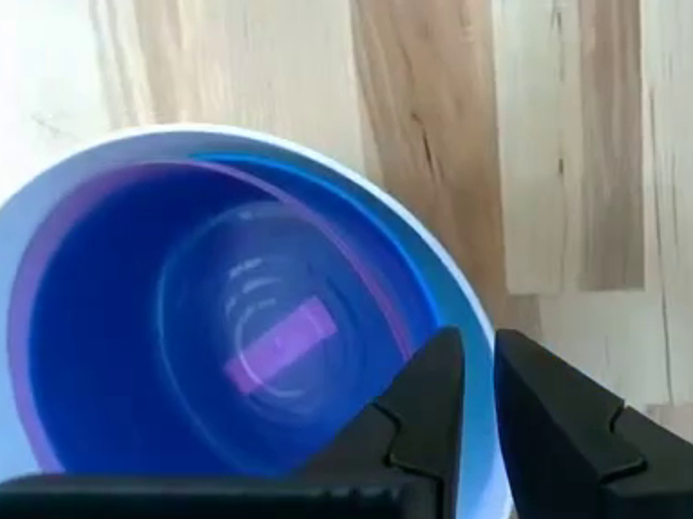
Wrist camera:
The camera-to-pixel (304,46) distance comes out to 19.3 cm.
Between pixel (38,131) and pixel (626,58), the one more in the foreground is pixel (626,58).
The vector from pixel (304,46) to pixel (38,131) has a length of 10.0 cm.
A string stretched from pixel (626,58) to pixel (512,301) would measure 8.4 cm.
